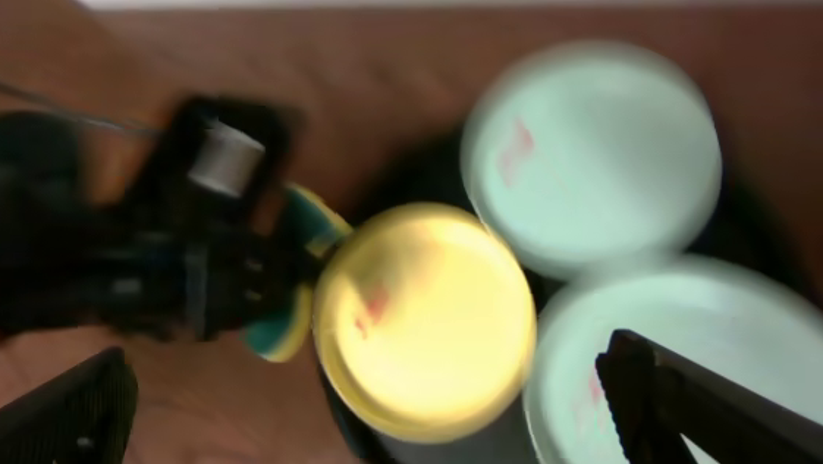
Query: From the jaws, how far left or right is the white plate at [709, 309]?
Result: right 0.236 m
Query: How far must the fingertips go to be at the yellow plate at [423, 307]?
Result: 0.322 m
